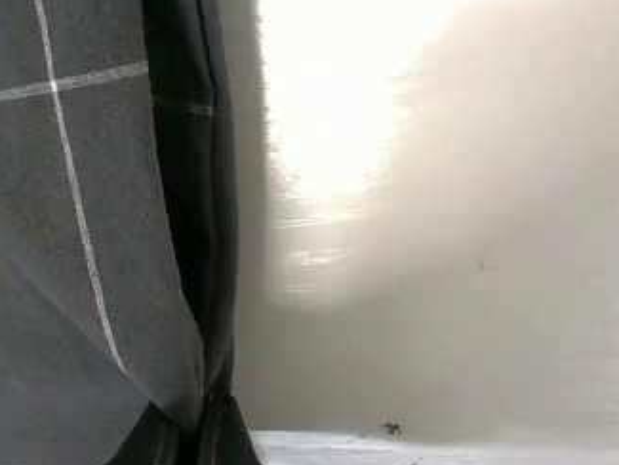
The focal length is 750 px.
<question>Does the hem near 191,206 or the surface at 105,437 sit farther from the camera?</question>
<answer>the surface at 105,437</answer>
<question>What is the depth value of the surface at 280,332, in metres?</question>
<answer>0.134 m</answer>
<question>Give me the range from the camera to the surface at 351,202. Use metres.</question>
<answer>0.121 m</answer>
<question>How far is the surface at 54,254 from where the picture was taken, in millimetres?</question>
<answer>133 mm</answer>
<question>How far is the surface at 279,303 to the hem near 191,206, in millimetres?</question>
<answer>23 mm</answer>
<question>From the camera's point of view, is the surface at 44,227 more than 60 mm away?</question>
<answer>yes</answer>
